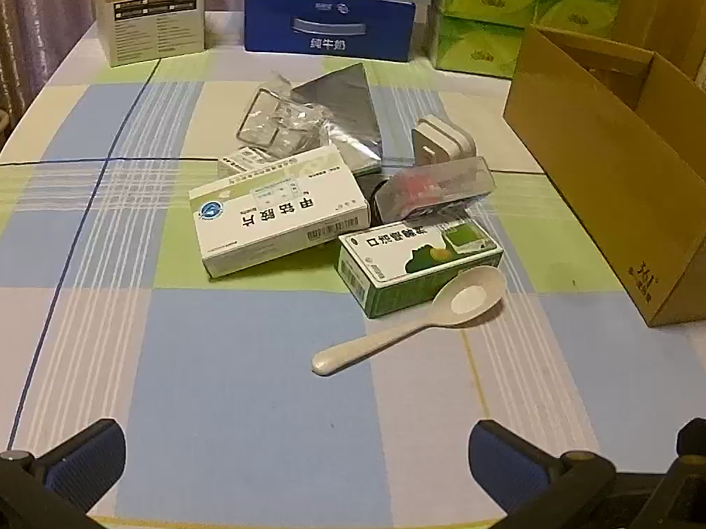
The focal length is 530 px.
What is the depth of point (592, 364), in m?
0.34
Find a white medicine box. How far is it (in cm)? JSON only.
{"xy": [280, 221], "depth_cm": 36.1}
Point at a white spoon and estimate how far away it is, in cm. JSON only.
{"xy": [469, 297], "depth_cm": 36.9}
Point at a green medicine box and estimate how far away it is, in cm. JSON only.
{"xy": [418, 263], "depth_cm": 35.2}
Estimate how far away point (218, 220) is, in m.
0.37
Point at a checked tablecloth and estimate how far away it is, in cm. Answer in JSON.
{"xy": [232, 397], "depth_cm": 31.4}
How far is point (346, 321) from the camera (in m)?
0.36
